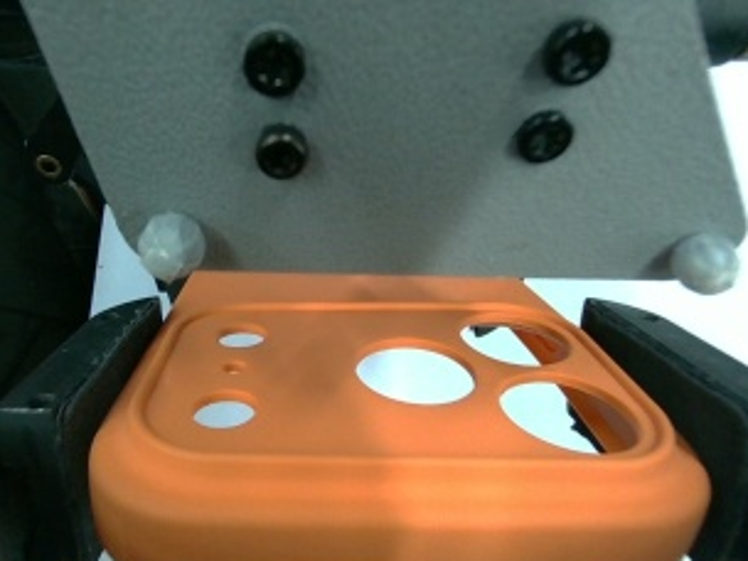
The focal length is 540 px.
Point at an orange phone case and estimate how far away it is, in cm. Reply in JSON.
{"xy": [367, 490], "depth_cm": 5.4}
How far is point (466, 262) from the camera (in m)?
0.060
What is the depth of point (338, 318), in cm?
8.5
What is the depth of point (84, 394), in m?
0.063
